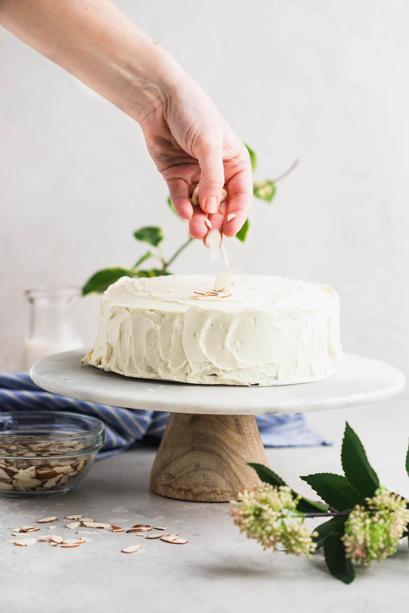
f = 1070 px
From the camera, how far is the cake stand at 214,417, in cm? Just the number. 85.2
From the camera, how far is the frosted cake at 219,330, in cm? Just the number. 80.6
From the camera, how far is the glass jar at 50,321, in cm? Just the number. 118.2
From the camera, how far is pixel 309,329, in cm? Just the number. 82.7
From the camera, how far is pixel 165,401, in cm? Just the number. 74.8
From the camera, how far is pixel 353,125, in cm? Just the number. 130.0
